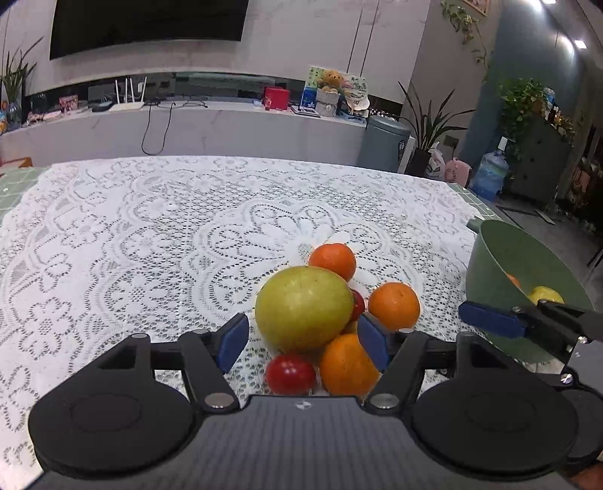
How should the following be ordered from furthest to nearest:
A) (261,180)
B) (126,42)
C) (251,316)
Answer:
1. (126,42)
2. (261,180)
3. (251,316)

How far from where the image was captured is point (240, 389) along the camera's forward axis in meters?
0.176

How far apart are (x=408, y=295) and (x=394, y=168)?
1461 millimetres

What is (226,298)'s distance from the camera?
23.8 centimetres

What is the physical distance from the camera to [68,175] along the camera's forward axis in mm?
353

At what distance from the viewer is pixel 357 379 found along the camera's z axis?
0.166 metres

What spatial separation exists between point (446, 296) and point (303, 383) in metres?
0.210

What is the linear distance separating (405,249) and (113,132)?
157.1cm

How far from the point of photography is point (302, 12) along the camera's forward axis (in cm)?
123.0

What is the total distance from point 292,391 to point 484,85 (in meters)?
2.688

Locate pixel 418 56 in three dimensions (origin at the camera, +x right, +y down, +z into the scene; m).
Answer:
(0.837, -1.415, 1.542)

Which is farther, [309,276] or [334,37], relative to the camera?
[334,37]

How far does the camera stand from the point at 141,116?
118.8cm

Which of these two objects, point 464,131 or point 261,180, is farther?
point 464,131

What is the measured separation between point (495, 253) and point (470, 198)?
0.355 m

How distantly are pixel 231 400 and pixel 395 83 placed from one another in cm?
213.5

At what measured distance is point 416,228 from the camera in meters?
0.411

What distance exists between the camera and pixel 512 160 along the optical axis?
200.1 centimetres

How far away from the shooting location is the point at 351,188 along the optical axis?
47.8 cm

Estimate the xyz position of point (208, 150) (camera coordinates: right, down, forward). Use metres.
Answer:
(-0.524, -0.562, 1.425)

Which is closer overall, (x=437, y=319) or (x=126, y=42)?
(x=437, y=319)

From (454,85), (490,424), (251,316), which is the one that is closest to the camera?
(490,424)

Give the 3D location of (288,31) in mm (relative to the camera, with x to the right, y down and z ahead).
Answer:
(-89, -1318, 1299)
